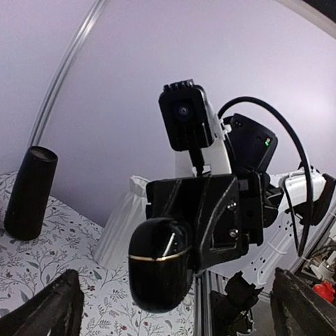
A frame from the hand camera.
What depth does the camera see the charging case at (161, 263) at?
approximately 8.9 centimeters
What depth does the camera see the spot at pixel (292, 124) at?
approximately 65.5 centimeters
What depth does the camera see the spot at pixel (267, 69) at?
approximately 63.8 centimeters
What depth does the camera see the spot at pixel (301, 64) at?
approximately 61.9 centimeters
What depth does the camera see the spot at pixel (81, 98) at?
approximately 72.3 centimeters
What depth does the camera see the spot at pixel (102, 251) at?
approximately 54.6 centimeters
What's the z-distance of the spot at pixel (211, 52) from the camera?
approximately 65.2 centimeters
